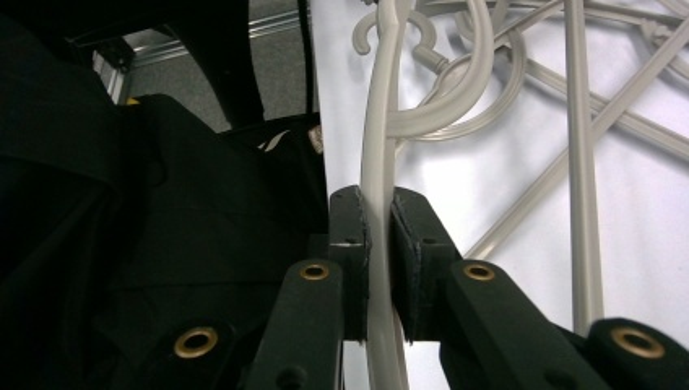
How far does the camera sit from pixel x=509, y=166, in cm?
23.9
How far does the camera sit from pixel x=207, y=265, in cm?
26.0
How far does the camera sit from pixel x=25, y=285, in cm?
20.2
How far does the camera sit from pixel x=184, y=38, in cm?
42.1
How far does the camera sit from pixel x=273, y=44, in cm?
131.0
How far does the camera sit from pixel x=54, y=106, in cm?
21.9
